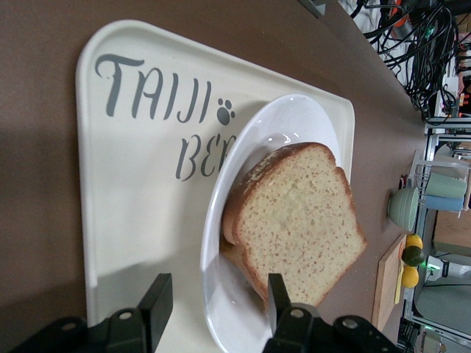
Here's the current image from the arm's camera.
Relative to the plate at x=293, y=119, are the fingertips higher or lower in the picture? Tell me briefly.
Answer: The fingertips are lower in the picture.
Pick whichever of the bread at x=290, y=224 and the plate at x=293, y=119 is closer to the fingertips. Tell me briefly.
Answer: My pick is the bread.
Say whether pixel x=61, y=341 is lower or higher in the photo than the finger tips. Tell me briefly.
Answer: Pixel x=61, y=341 is lower in the photo.
